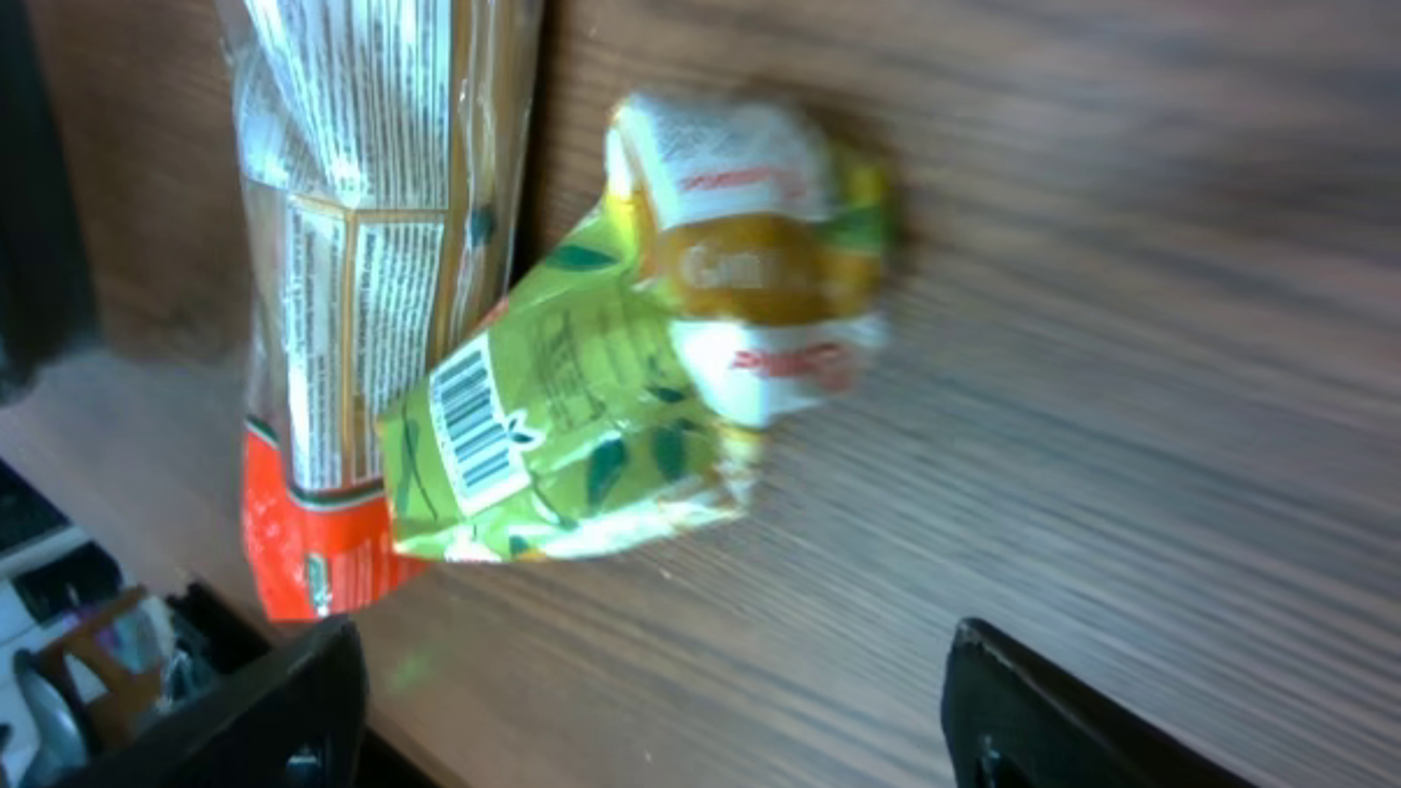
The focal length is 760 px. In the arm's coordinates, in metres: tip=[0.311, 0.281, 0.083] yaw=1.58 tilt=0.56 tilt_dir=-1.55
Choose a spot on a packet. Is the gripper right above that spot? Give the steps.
Packet: pixel (691, 324)
Where the gripper would land: (874, 397)
Error right in the picture ≈ -0.014 m
Error up in the picture ≈ 0.032 m
Picture right, in the arm's axes = (cos(yaw), sin(yaw)) = (cos(1.58), sin(1.58)) = (-0.009, 1.000)
Picture up, in the arm's axes = (-sin(yaw), cos(yaw)) = (-1.000, -0.009)
Move = error right * picture right + error up * picture up = -0.014 * (-0.009, 1.000) + 0.032 * (-1.000, -0.009) = (-0.032, -0.014) m
New position = tip + move = (0.311, 0.281) + (-0.032, -0.014) = (0.279, 0.267) m
Distance to move = sqrt((-0.032)^2 + (-0.014)^2) = 0.035 m
Lined up (within 0.02 m)? 0.035 >= 0.02, so no
